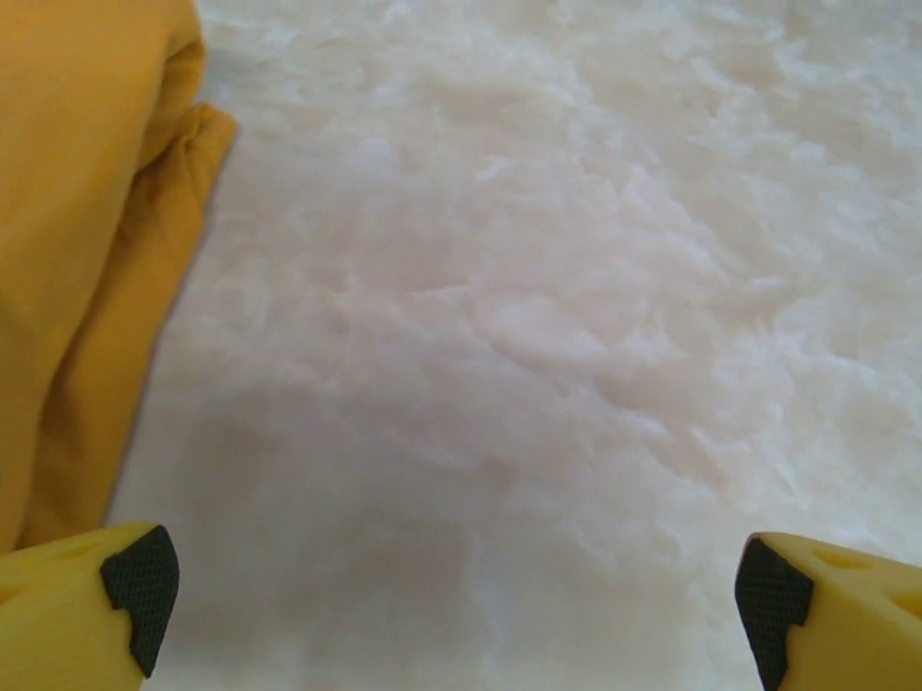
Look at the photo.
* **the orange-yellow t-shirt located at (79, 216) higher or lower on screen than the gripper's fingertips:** Higher
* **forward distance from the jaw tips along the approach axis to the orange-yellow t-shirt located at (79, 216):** 3 in
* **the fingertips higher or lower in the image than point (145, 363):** Lower
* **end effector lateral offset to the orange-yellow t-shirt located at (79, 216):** Left 4 in
